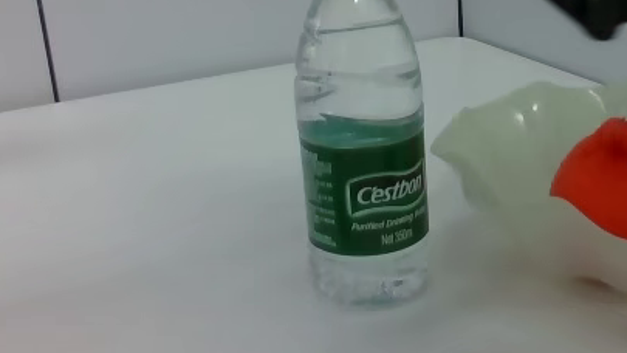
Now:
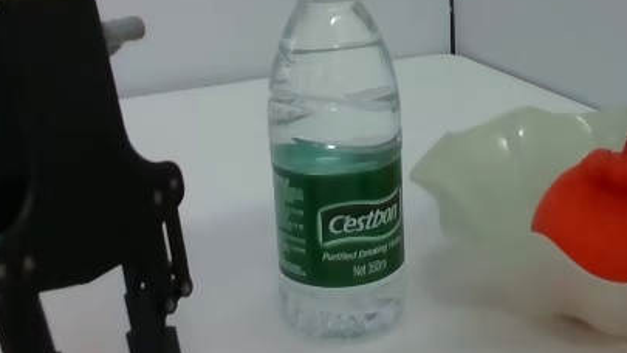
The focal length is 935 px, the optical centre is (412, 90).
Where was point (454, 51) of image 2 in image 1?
[462, 34]
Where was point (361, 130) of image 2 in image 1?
[385, 104]
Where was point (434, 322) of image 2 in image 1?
[459, 288]
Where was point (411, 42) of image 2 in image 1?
[422, 25]
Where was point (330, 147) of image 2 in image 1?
[356, 122]
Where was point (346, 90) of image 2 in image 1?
[370, 66]
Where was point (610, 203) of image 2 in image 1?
[626, 169]
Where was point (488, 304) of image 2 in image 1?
[510, 269]
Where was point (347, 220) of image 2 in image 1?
[374, 191]
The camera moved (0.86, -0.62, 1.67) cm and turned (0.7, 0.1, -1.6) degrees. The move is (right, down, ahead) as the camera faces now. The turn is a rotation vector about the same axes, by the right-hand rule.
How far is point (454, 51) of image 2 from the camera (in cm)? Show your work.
In image 1: (462, 34)
Lens distortion: small
Corrected for the turn = (462, 34) rotated by (-0.7, -0.1, 1.6) degrees = (462, 47)
Disparity in x = 462 - 454 = 8 px, too small to triangulate
Depth ≈ 96.2 cm
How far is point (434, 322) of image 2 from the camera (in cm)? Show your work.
In image 1: (459, 288)
Lens distortion: small
Corrected for the turn = (459, 288) rotated by (-0.7, -0.1, 1.6) degrees = (452, 301)
Disparity in y = 301 - 322 = -21 px
Pixels from centre = 301 - 90 = 211 px
Depth = (focal length × move down - pixels from centre × move ahead) / disparity = (935 × (-0.62) - 211 × 1.67) / (-21) = (-579.7 - 352.37) / (-21) = -932.07 / (-21) = 44.4 cm
